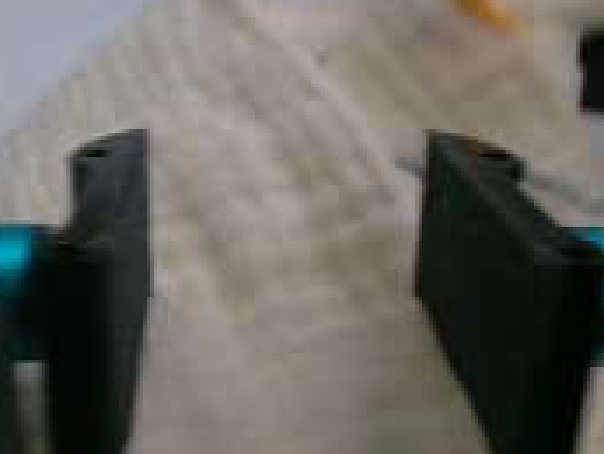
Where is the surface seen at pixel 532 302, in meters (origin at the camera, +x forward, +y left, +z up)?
(0.075, -0.021, -0.007)

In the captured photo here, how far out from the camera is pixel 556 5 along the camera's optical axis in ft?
0.510

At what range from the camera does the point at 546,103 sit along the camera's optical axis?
6.27 inches

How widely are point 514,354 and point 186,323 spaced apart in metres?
0.063

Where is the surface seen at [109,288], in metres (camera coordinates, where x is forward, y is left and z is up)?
(0.075, 0.019, -0.006)

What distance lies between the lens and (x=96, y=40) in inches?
7.80

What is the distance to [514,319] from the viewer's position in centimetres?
7.9

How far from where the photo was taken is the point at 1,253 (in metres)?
0.076

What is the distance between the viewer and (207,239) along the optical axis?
0.142 meters

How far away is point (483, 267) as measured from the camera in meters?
0.087

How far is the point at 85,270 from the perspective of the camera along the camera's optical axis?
72 mm

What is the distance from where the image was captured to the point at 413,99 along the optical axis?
16.5cm

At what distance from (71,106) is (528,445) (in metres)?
0.132

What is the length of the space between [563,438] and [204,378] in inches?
2.24

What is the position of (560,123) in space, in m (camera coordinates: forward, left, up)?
(0.160, -0.052, 0.021)
